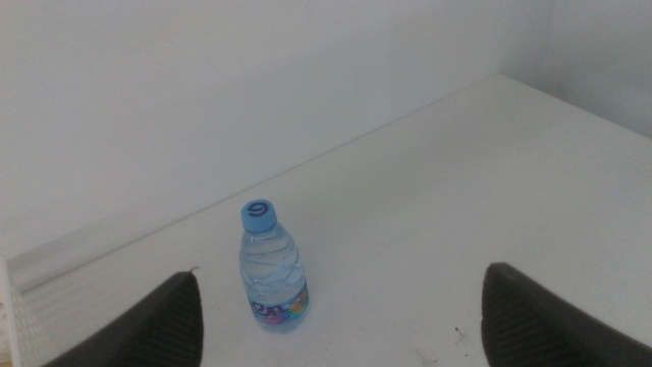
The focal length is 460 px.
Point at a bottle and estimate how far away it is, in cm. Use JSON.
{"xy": [272, 267], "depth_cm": 43.9}
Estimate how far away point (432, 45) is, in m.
0.777
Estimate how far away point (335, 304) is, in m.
0.538
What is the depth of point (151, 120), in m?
0.572
